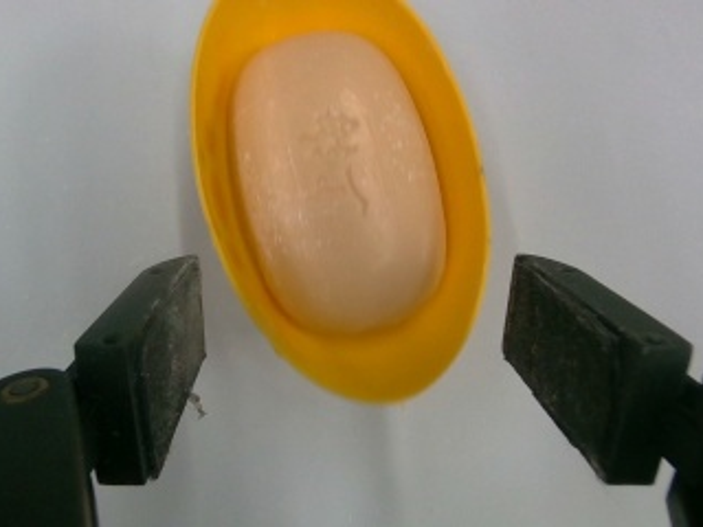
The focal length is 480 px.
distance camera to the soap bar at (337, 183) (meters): 0.149
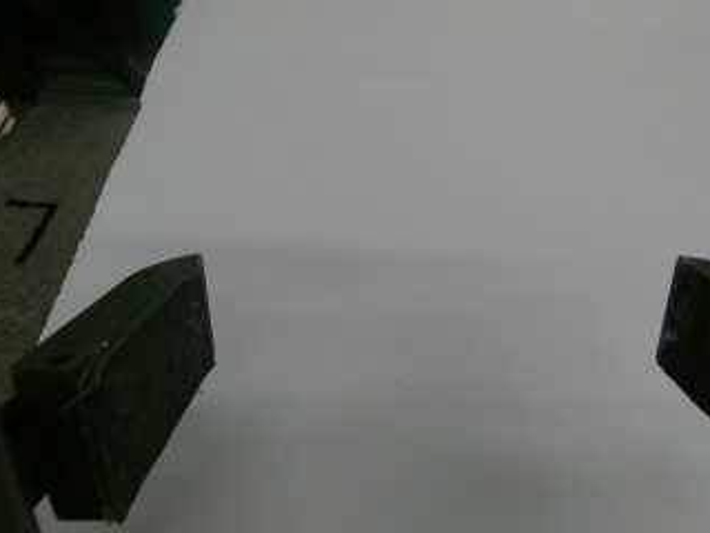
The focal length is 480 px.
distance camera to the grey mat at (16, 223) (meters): 0.796
